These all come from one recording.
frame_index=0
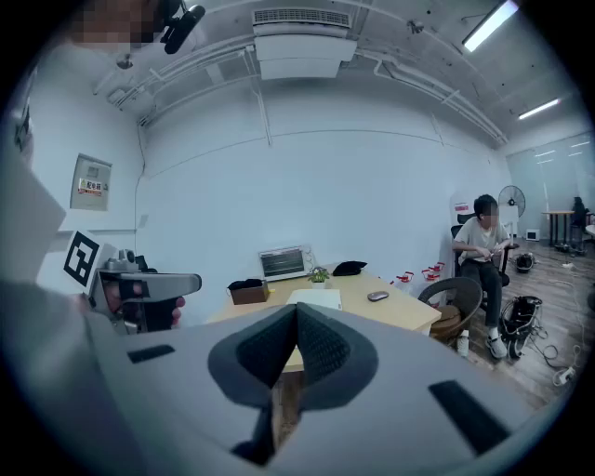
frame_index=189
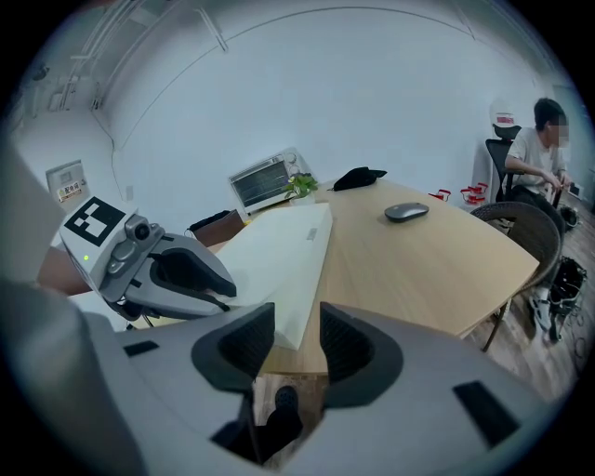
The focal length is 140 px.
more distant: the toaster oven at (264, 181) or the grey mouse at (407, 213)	the toaster oven
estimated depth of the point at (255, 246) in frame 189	0.22 m
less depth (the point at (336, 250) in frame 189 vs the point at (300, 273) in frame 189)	the point at (300, 273) in frame 189
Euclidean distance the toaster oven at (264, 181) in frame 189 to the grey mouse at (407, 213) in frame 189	0.68 m
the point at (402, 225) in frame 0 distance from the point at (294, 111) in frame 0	1.72 m
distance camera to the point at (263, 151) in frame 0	1.25 m
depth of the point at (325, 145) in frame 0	1.27 m
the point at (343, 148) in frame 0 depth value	1.28 m
